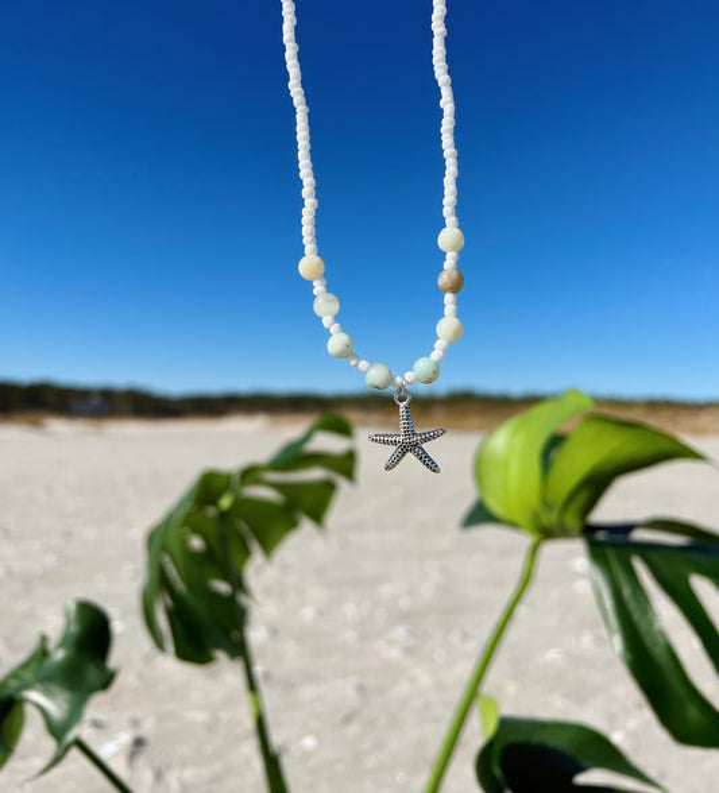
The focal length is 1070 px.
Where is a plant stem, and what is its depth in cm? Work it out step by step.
Location: (479, 673)
Edges: (428, 792), (538, 538)
Apparent size = √((538 − 428)² + (792 − 538)²) = 277 px
Actual size ≈ 13.7 cm
Depth = focal length × actual size / apparent size = 1070 × 13.7 / 277 = 52.9 cm
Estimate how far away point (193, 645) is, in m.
0.671
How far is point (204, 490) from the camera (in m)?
0.657
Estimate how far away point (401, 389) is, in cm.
56.1
